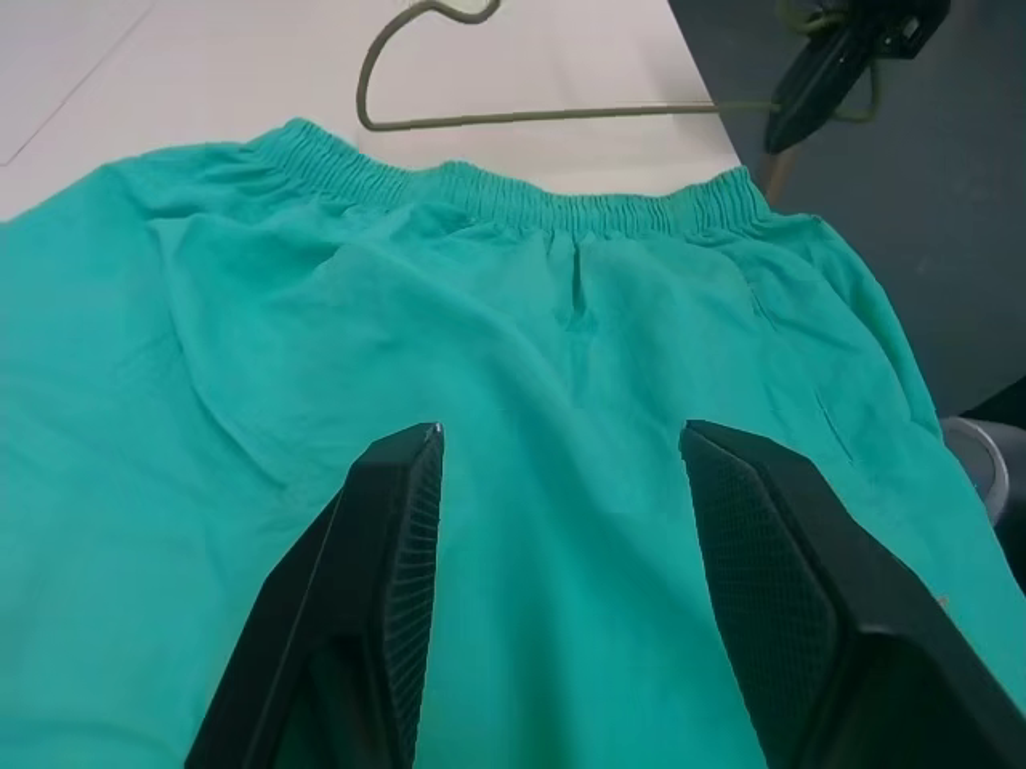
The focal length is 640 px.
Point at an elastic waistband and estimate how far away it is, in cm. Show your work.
Position in the image: (300, 148)
Opposite edges: (263, 158), (769, 213)
Apparent span = √((769 − 263)² + (213 − 158)²) = 509 px
Actual span ≈ 22.6 cm
Depth = focal length × actual span ÷ apparent span = 640 × 22.6 ÷ 509 = 28.4 cm
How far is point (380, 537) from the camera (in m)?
0.070
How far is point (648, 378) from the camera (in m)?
0.211
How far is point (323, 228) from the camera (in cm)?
25.8
